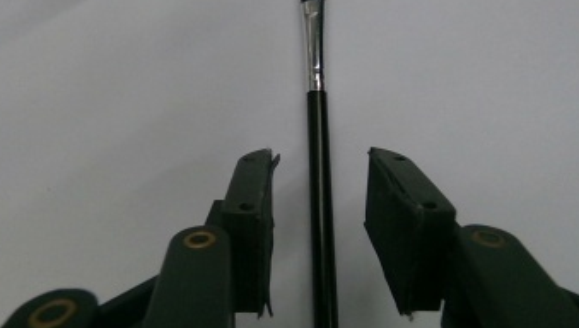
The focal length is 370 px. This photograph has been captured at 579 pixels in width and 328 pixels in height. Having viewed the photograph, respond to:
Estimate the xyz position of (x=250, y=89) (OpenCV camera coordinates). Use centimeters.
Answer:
(-1.5, -2.8, 14.0)

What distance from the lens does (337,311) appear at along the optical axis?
11.7 cm

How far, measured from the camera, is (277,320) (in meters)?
0.116

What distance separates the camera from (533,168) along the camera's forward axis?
0.425ft

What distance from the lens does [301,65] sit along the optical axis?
0.468 feet

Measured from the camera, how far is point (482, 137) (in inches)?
5.25

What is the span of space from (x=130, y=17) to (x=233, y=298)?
13.3cm

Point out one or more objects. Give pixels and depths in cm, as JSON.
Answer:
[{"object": "brush", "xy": [313, 41], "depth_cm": 14.4}]

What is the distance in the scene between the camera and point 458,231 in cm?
7.3

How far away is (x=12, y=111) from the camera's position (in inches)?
5.45

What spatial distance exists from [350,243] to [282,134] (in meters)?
0.045

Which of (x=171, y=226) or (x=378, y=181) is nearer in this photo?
(x=378, y=181)

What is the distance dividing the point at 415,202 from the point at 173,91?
0.336 ft

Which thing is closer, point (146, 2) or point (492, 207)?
point (492, 207)

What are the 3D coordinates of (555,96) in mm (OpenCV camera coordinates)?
(98, -25, 138)

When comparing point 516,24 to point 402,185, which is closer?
point 402,185

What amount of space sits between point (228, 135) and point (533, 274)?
0.329 feet

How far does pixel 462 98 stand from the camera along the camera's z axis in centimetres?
13.8
